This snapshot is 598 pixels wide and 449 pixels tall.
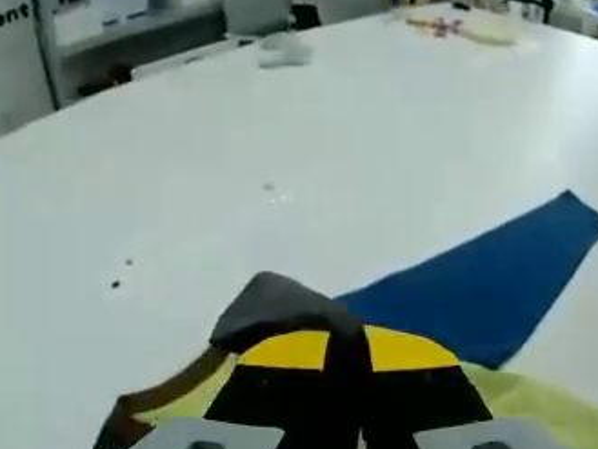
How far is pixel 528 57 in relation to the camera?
0.924m

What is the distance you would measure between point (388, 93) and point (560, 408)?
2.085 feet

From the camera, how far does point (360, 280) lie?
372 mm

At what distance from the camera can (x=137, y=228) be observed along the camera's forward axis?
1.462 feet

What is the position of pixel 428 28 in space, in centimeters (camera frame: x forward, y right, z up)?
(115.3, 43.8, 67.1)

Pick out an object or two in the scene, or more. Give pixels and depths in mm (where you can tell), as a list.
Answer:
- blue sleeve (484, 282): 350 mm
- grey sleeve (284, 304)

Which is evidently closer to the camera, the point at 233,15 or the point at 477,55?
the point at 477,55

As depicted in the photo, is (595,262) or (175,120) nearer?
(595,262)

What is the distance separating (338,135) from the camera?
23.45 inches

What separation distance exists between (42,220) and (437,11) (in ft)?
5.266

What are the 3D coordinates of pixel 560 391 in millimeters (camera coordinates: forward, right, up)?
(248, 208, -154)

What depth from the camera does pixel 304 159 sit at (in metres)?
0.545

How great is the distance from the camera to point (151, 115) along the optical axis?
0.686 metres

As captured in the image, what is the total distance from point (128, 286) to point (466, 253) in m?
0.356

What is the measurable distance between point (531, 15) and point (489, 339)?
197.6 centimetres

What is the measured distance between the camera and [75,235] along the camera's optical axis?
0.435 meters

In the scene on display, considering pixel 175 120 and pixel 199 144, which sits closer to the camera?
pixel 199 144

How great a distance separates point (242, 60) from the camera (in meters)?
0.919
